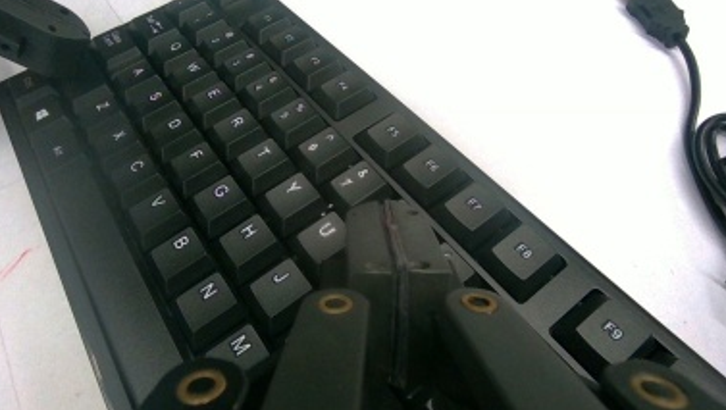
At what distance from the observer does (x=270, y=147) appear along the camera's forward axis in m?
0.142

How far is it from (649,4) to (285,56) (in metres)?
0.173

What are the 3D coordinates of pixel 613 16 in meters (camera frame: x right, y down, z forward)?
(0.122, -0.092, 0.210)

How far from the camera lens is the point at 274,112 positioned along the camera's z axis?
0.150 m

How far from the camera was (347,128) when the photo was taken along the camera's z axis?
0.490 ft

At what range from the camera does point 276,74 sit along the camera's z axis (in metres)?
0.161

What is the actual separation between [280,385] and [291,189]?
0.085m

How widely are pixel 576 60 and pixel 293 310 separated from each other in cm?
16.9

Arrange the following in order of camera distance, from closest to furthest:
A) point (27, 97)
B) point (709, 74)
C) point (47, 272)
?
point (47, 272), point (27, 97), point (709, 74)

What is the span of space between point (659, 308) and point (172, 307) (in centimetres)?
14.7

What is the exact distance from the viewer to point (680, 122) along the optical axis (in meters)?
0.173

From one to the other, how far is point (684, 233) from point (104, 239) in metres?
0.191

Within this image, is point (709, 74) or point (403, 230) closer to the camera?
point (403, 230)

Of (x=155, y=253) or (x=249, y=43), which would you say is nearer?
(x=155, y=253)

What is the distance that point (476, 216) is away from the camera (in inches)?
4.89

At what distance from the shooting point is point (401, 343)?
0.258 feet

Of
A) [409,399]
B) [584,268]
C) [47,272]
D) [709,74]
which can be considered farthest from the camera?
[709,74]

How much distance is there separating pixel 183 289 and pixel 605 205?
0.474 ft

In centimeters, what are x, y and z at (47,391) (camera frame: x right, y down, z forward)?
(-9.5, 5.6, 12.0)

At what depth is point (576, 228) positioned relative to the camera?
14.8 cm

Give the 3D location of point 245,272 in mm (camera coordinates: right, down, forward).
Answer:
(-34, 19, 119)

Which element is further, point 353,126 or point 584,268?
point 353,126

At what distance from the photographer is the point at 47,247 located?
14.7cm
